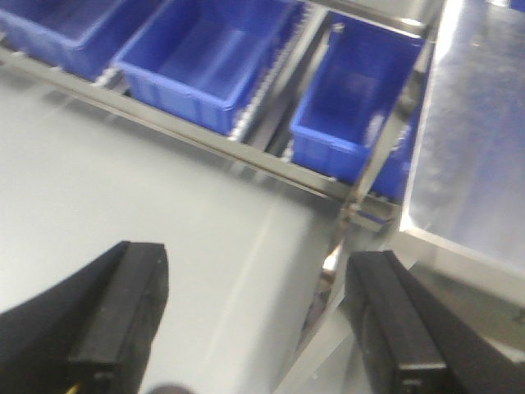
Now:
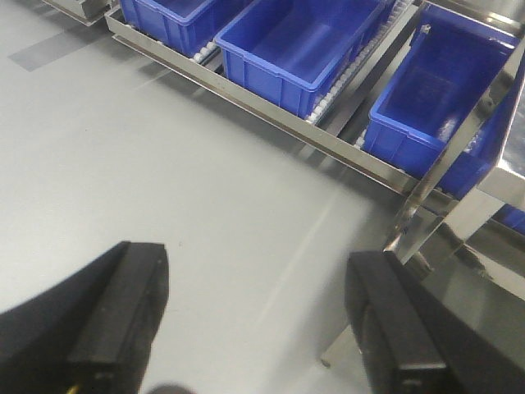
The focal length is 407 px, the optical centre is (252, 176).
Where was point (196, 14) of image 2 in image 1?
[91, 35]
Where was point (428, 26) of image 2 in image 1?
[342, 25]
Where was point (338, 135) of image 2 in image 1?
[266, 148]
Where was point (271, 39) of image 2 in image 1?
[183, 52]
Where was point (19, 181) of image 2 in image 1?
out of view
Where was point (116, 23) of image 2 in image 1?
[5, 52]
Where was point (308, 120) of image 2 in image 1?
[231, 136]
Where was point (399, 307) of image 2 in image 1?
on the gripper
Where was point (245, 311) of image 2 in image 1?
[188, 357]
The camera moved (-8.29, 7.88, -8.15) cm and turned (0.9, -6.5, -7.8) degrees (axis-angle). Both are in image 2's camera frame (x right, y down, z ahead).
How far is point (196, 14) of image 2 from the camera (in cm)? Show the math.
Same point in image 1: (91, 35)
Lens distortion: small
With the camera's turn undone = (91, 35) rotated by (-0.9, 6.5, 7.8) degrees = (162, 30)
Parallax in x = 162 − 196 = -34 px
Pixels from centre = 162 − 252 = -90 px
Depth = (focal length × move right − pixels from centre × move ahead) ÷ parallax = (407 × (-8.29) − (-90) × (-8.15)) ÷ (-34) = (-3374.03 − 733.5) ÷ (-34) = -4107.53 ÷ (-34) = 120.8 cm
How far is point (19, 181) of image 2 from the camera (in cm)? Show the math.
Same point in image 1: out of view, so can't triangulate
Depth ≈ 120.2 cm
